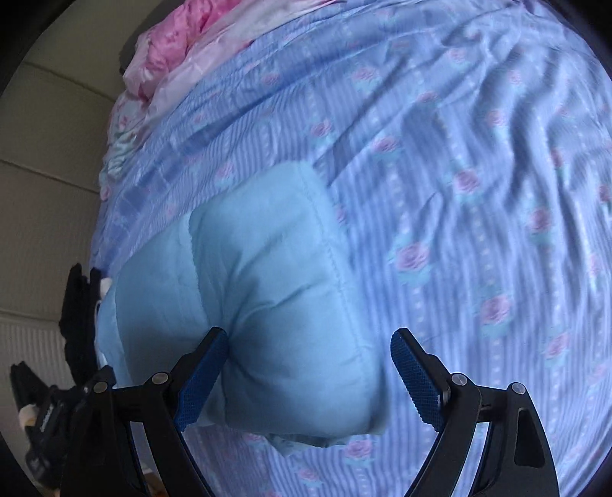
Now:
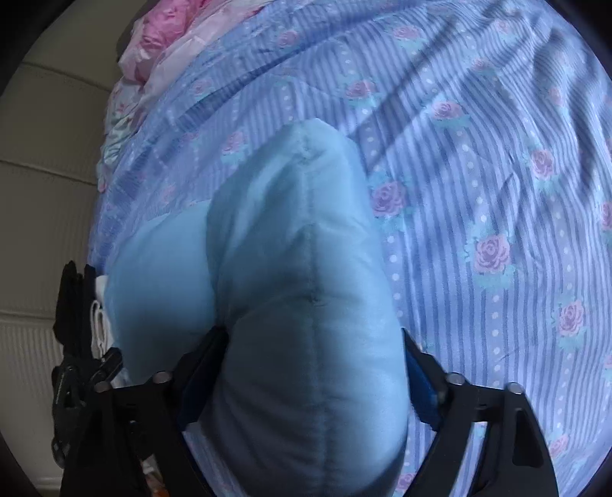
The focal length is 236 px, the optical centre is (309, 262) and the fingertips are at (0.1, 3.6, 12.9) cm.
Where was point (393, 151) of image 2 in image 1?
[337, 182]
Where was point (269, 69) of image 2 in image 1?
[255, 106]
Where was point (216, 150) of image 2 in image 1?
[211, 176]
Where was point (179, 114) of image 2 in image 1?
[181, 141]
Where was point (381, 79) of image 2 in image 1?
[338, 119]
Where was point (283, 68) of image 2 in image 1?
[264, 108]
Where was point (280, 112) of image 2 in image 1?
[259, 148]
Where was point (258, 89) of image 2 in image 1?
[245, 126]
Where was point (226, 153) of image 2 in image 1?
[219, 179]
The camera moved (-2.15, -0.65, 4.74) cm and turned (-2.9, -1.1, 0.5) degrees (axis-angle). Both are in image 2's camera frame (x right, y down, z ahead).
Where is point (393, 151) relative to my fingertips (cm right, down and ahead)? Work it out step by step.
Match in image 1: (337, 182)
Lens distortion: too large to triangulate
Depth ~ 11.1 cm
Right of the camera ~ 4.5 cm
Down from the camera ~ -6.0 cm
From the fingertips = (right, down, depth) - fingertips = (4.5, -6.0, 11.1) - (0.1, 3.6, 12.9) = (4.4, -9.6, -1.8) cm
Would closing now pinch that exact spot? no
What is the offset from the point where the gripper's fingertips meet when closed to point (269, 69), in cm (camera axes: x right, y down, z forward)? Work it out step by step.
Match in image 1: (255, 106)
Lens distortion: too large to triangulate
Depth ~ 15.5 cm
Right of the camera ~ -3.5 cm
Down from the camera ~ -17.2 cm
From the fingertips = (right, down, depth) - fingertips = (-3.5, -17.2, 15.5) - (0.1, 3.6, 12.9) = (-3.6, -20.8, 2.6) cm
Would closing now pinch that exact spot? no
